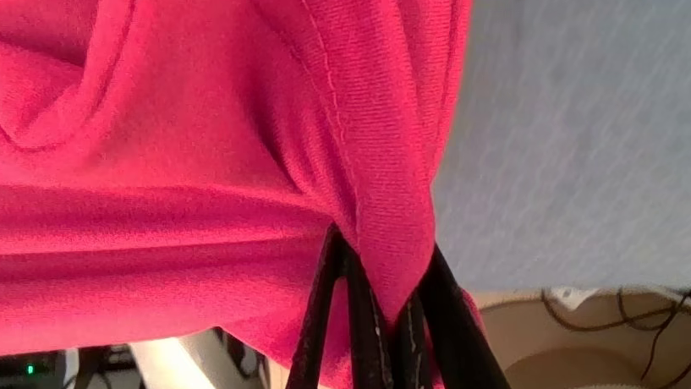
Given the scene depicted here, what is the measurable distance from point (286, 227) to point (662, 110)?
0.104 m

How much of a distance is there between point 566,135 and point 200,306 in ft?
0.346

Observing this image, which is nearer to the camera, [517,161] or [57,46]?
[57,46]

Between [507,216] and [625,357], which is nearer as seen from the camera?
[507,216]

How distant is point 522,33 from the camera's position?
129 mm

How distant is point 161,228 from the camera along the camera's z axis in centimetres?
12.5

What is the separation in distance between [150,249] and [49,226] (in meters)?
0.023

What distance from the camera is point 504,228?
17.2 cm

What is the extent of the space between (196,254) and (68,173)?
0.034m

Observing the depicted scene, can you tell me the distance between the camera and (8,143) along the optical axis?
114 millimetres

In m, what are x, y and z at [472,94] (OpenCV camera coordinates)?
(0.031, -0.025, 0.138)

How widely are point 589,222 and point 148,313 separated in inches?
5.26

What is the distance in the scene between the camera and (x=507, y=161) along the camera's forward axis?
0.505 feet

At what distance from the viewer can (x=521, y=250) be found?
181mm

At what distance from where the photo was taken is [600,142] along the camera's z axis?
15.2 cm

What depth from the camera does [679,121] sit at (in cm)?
14.9

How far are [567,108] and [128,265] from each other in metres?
0.118

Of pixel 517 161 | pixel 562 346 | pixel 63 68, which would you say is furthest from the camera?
pixel 562 346

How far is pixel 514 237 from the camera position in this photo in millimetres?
175

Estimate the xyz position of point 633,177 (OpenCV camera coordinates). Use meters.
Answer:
(0.084, -0.005, 0.161)

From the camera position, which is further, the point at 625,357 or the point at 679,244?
the point at 625,357

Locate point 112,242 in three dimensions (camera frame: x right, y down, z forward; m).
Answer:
(-0.054, 0.011, 0.124)

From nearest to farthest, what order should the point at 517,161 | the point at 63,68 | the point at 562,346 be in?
the point at 63,68, the point at 517,161, the point at 562,346
